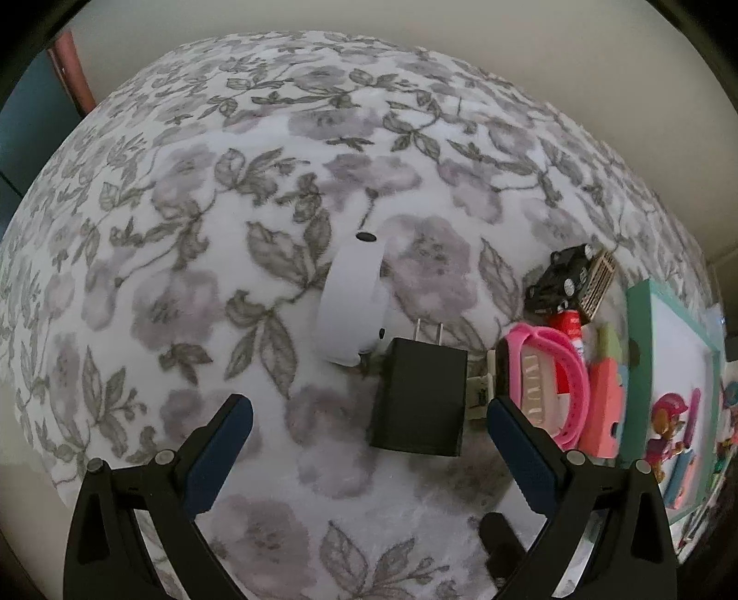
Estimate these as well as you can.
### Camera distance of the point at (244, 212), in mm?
about 167 millimetres

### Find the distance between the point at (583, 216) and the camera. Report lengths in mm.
about 198 millimetres

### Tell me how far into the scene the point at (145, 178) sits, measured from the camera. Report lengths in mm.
about 172 millimetres

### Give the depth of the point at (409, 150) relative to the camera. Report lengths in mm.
about 195 millimetres

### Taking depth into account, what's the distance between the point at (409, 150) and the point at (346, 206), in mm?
about 79 millimetres

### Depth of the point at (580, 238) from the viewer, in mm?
about 190 millimetres

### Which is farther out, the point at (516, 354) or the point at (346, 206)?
the point at (346, 206)

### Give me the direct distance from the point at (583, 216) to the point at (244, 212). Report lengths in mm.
about 288 millimetres

